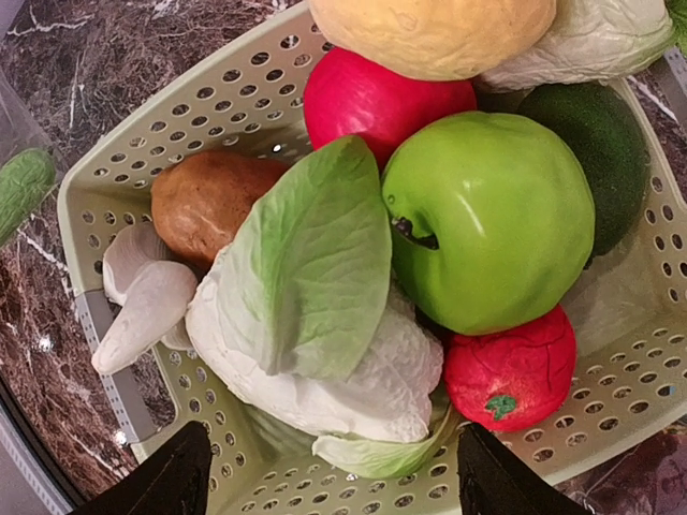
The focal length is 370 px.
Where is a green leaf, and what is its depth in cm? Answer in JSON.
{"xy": [306, 263], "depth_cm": 10.6}
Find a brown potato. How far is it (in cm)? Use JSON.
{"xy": [204, 195], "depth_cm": 16.2}
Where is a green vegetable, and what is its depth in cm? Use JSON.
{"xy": [27, 176], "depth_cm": 19.7}
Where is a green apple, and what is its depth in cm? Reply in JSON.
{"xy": [487, 195], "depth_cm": 8.9}
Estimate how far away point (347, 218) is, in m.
0.111
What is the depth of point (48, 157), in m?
0.211
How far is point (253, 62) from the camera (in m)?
0.144
